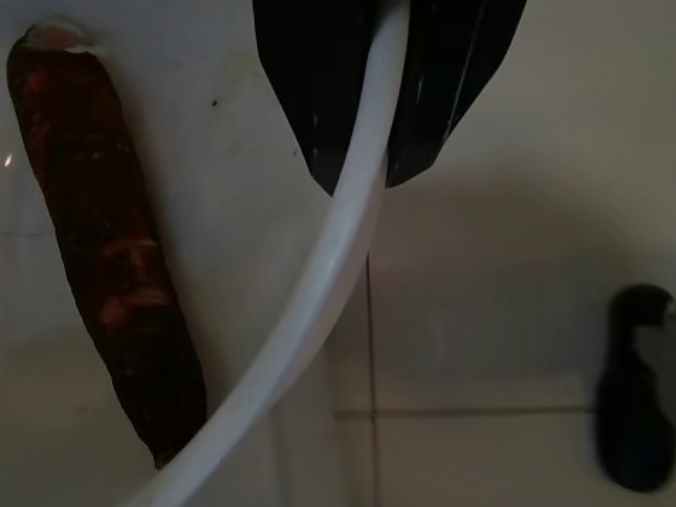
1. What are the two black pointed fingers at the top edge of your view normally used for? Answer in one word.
Gripping
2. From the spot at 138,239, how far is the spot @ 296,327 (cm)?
7cm
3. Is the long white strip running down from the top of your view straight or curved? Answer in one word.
Curved
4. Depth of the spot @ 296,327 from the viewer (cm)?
8cm
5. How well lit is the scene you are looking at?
The scene is dim, with much of it in shadow.
